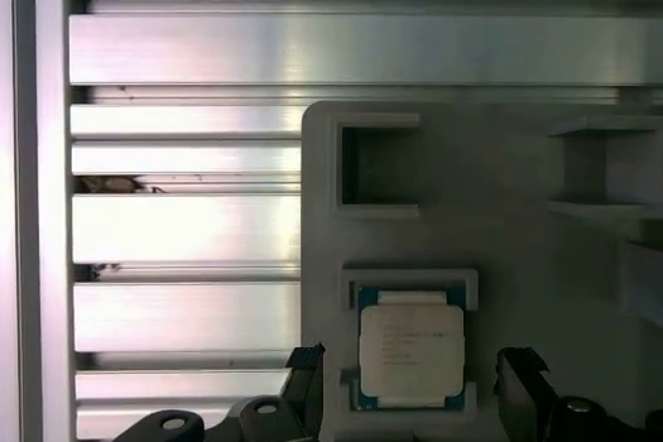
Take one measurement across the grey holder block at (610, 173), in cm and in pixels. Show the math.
Physical size ≈ 3.7 cm
Edges: (610, 115), (610, 216)
Apparent size = 216 - 115 = 101 px
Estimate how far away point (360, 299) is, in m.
0.21
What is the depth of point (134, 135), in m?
0.22
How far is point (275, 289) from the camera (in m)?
0.22
